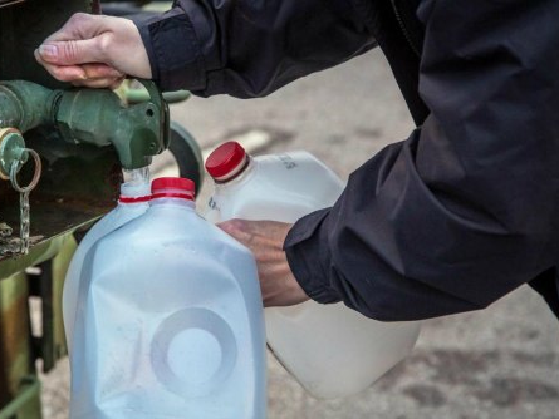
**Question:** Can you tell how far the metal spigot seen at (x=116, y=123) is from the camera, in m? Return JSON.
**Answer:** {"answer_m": 1.77}

